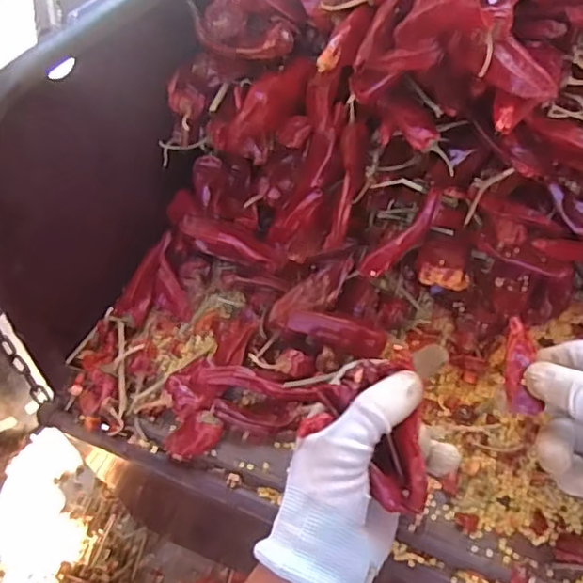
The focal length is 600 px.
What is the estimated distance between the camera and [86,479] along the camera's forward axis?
857 mm

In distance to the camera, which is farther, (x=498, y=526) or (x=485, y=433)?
(x=485, y=433)

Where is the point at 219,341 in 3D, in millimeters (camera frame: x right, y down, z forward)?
(-57, 40, 473)

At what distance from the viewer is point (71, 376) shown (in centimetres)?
45.8

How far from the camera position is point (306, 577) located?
0.300 m

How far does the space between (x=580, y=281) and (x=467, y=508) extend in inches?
8.70

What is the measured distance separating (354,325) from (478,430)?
111 millimetres

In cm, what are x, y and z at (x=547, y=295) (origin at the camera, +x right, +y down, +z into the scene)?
(19.7, 0.3, 46.1)

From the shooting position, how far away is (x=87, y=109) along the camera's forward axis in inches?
17.19

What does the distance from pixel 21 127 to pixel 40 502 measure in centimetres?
64.9

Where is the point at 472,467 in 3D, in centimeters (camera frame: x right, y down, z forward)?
(11.5, 11.2, 38.0)

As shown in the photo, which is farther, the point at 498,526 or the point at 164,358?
the point at 164,358

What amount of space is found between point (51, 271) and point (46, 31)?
0.592ft

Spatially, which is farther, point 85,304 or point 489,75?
point 85,304

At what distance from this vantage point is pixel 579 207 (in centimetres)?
45.8

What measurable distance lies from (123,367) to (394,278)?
0.229 m

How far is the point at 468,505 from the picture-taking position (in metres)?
0.373

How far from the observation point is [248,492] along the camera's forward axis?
0.404 m

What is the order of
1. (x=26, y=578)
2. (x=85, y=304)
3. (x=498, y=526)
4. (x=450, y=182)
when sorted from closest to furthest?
(x=498, y=526)
(x=450, y=182)
(x=85, y=304)
(x=26, y=578)

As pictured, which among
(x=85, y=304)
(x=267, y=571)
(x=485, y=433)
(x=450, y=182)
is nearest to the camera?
(x=267, y=571)

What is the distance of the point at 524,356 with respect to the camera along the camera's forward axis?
35.4 centimetres

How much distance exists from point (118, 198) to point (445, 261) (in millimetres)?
283

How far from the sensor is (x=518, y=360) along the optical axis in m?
0.353
